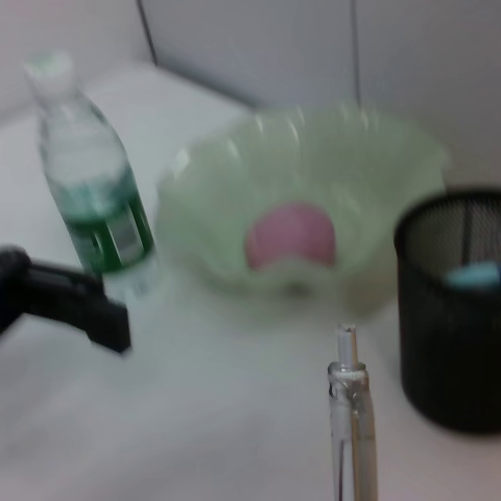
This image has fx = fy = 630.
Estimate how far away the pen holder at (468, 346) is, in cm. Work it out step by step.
Actual span ~ 13.0 cm
Edge pixels: (459, 187), (459, 431)
Apparent span = 431 - 187 = 244 px
Depth = focal length * actual span / apparent span = 630 * 13.0 / 244 = 33.6 cm
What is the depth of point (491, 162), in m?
0.462
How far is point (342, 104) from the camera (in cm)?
52.9
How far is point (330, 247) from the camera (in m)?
0.441
